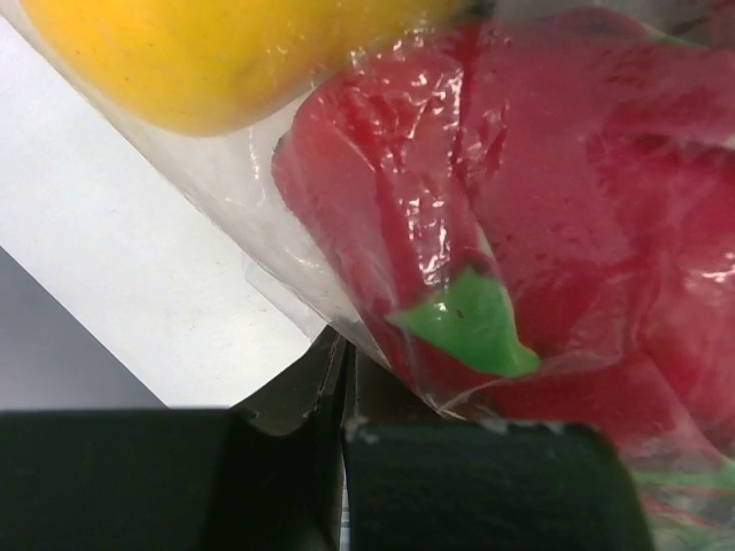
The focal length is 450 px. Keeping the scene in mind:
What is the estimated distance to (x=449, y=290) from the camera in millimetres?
87

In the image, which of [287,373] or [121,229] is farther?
[121,229]

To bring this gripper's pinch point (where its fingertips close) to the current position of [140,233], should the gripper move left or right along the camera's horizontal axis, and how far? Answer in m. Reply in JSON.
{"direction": "left", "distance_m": 0.090}

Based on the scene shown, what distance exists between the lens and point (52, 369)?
263 mm

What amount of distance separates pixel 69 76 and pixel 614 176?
0.17m

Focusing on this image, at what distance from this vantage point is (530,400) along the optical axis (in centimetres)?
8.8

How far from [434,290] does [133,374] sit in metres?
0.23

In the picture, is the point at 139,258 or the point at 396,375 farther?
the point at 139,258

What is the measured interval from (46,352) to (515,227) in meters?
0.28

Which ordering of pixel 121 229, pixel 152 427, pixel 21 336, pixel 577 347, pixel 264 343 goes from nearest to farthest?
pixel 152 427 → pixel 577 347 → pixel 121 229 → pixel 264 343 → pixel 21 336

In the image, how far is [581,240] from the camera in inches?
3.20

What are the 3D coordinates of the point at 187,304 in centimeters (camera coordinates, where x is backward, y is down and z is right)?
(-21.2, 1.1, -8.3)

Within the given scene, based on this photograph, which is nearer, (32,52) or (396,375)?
(396,375)

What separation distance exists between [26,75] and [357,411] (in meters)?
0.17

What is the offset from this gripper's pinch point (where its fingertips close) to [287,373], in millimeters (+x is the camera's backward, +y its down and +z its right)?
(52, 3, -12)

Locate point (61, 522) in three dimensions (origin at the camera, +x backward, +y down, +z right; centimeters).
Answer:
(-2.9, 1.5, -1.9)

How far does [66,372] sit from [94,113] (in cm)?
17.6

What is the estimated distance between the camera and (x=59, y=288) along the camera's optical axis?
223mm

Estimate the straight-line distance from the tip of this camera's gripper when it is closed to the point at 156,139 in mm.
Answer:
97

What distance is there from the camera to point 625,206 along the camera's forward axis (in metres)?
0.08

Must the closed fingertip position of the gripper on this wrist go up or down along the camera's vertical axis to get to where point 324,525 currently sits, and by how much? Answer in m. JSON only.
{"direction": "down", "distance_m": 0.024}

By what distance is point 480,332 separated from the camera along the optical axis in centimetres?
8.6

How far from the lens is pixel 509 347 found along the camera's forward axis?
86mm

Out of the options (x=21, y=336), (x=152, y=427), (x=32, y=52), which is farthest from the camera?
(x=21, y=336)

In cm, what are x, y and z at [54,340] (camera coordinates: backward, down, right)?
(-24.9, 3.3, -17.3)

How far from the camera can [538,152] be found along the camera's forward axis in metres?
0.09

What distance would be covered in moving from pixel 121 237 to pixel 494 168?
169 millimetres
